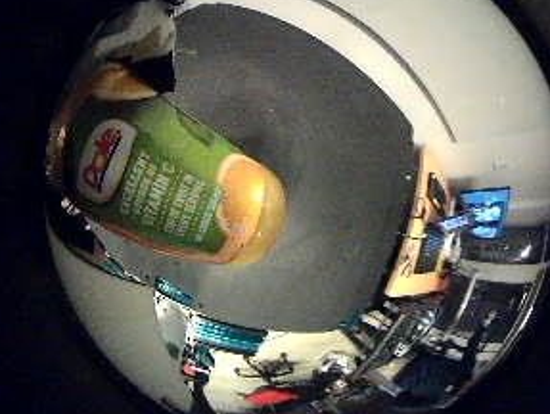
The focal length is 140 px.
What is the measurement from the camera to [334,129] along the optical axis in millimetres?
329

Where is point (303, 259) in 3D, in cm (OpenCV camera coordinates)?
(6.2, 12.2, 32.5)

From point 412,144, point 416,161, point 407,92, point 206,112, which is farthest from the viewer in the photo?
point 416,161

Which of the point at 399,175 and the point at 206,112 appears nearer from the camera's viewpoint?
the point at 206,112

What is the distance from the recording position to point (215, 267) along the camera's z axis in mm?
291

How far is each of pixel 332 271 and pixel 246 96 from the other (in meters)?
0.479

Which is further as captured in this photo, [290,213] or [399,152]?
[399,152]

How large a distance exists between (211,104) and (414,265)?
975 mm

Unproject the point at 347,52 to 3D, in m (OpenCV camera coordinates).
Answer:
(0.254, -0.574, 0.301)

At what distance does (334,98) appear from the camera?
1.072 ft

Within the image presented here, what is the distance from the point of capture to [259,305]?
1.023 ft

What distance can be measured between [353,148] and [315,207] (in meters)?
0.204

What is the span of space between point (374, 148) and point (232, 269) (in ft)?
1.652

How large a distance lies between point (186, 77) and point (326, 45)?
530 millimetres

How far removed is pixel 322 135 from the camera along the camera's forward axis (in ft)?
1.060

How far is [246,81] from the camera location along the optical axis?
0.917 ft

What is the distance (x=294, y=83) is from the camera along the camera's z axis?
0.303 metres

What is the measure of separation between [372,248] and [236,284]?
1.219 ft

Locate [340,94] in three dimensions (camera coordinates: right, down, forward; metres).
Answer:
(0.192, -0.340, 0.330)

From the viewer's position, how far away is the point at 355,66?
0.341 metres

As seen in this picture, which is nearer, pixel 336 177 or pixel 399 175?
pixel 336 177

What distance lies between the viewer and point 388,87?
0.345 metres

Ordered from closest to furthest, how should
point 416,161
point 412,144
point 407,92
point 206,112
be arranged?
point 206,112
point 407,92
point 412,144
point 416,161
